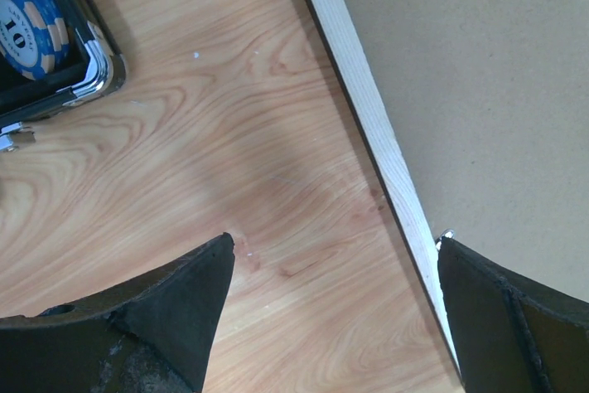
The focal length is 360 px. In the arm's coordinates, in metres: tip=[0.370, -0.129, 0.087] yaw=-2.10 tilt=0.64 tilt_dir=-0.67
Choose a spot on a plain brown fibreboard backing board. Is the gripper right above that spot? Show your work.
Plain brown fibreboard backing board: pixel (529, 87)
Going straight down, the gripper lands at: (322, 198)
Error right in the picture ≈ 0.129 m
Error up in the picture ≈ 0.069 m
Picture right, in the arm's axes = (cos(yaw), sin(yaw)) = (cos(-2.10), sin(-2.10)) = (-0.505, -0.863)
Picture up, in the arm's axes = (-sin(yaw), cos(yaw)) = (0.863, -0.505)
Move = error right · picture right + error up · picture up = 0.129 · (-0.505, -0.863) + 0.069 · (0.863, -0.505) = (-0.006, -0.146) m
New position = tip + move = (0.370, -0.129) + (-0.006, -0.146) = (0.364, -0.275) m
Distance to move = √((-0.006)² + (-0.146)²) = 0.146 m
Lined up (within 0.02 m)? 0.146 ≥ 0.02, so no
